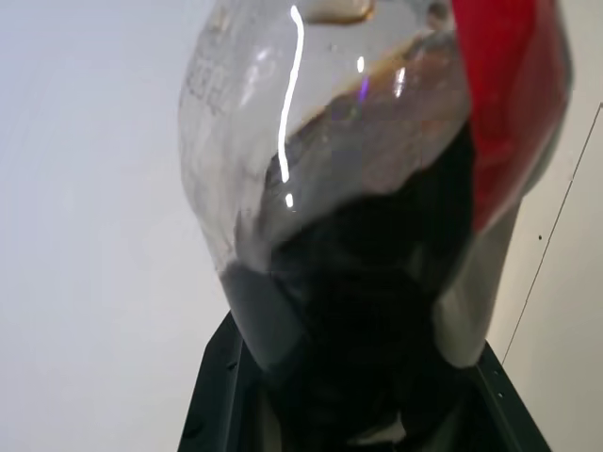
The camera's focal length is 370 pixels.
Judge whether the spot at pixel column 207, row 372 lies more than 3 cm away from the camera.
Yep

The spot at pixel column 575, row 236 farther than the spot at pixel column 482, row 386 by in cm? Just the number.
19.6

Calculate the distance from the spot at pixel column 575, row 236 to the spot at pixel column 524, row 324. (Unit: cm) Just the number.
7.4

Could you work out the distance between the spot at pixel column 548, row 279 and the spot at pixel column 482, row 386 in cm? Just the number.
24.0

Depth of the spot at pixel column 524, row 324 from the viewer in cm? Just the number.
25.9

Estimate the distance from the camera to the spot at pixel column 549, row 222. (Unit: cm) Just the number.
28.6

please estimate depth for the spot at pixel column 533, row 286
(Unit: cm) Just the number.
26.9

